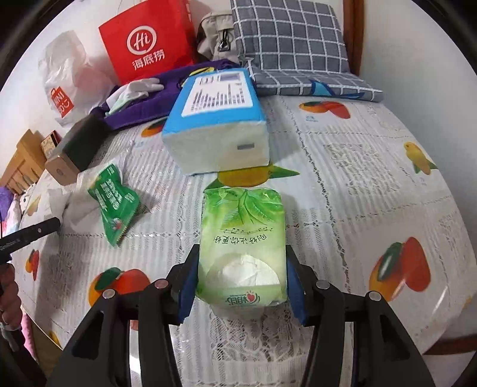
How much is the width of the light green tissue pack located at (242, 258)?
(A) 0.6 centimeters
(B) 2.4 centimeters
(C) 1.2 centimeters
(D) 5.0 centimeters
(D) 5.0 centimeters
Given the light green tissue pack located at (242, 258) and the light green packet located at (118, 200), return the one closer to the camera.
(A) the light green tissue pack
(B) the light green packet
(A) the light green tissue pack
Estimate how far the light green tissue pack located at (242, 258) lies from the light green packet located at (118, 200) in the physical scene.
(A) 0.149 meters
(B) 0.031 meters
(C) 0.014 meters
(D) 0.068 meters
(A) 0.149 meters
